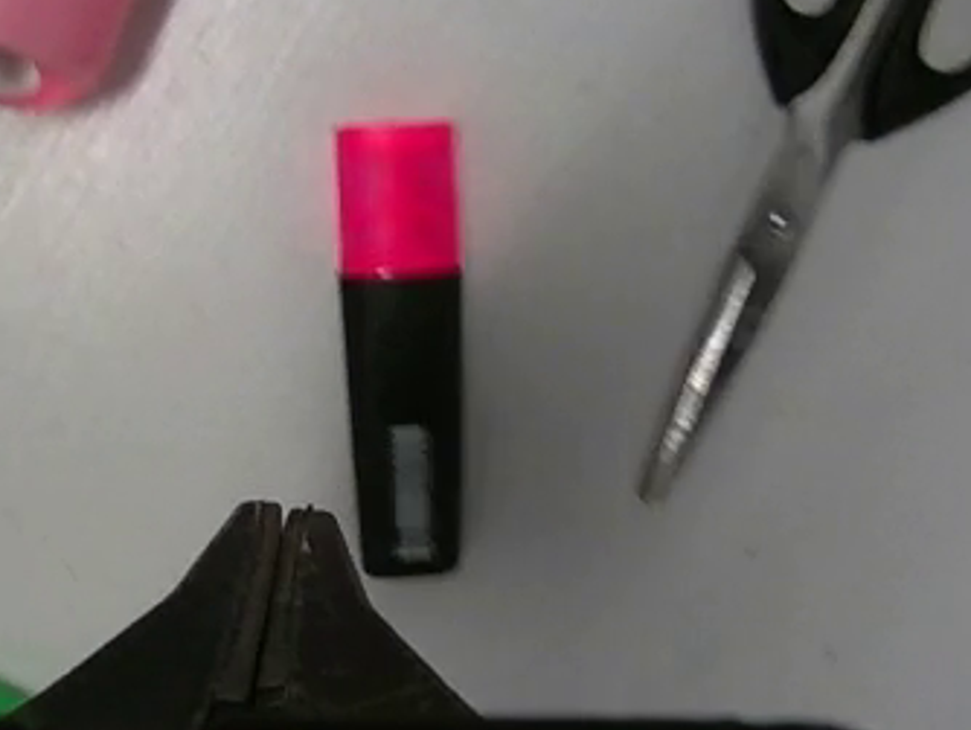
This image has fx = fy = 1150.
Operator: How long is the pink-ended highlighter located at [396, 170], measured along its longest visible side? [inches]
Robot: 4.0 in
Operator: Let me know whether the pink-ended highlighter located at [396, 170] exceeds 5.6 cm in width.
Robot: no
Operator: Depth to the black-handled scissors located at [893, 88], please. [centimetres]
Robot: 24.8 cm
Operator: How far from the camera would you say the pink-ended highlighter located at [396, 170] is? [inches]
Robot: 9.6 in
